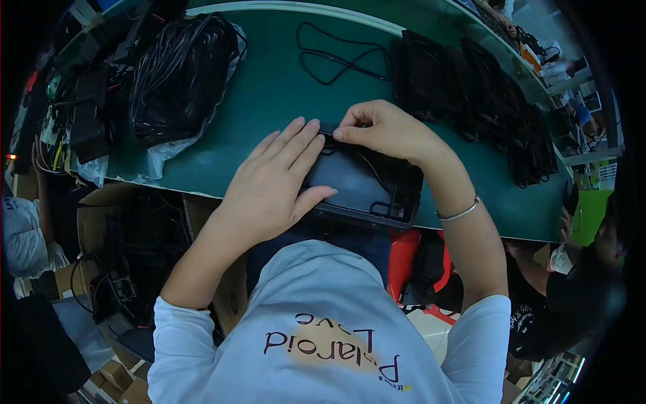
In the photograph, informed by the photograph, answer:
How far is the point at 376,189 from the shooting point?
10.76 inches

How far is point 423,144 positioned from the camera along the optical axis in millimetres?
179

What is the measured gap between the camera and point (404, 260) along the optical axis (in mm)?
624

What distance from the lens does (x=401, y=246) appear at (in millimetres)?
627

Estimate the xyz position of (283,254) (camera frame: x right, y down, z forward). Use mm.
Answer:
(-71, 114, 444)

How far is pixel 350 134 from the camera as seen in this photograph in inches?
8.94

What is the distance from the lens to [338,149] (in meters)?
0.280

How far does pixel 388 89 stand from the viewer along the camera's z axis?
0.312 metres

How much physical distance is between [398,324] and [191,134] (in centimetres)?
39.1

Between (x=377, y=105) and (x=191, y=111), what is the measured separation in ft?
0.767

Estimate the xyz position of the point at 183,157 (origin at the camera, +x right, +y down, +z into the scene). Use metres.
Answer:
(-0.209, -0.071, 0.272)

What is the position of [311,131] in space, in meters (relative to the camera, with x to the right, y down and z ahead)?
(-0.005, -0.086, 0.237)

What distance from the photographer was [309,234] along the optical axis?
490 mm

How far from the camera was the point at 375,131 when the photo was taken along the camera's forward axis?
0.676 ft
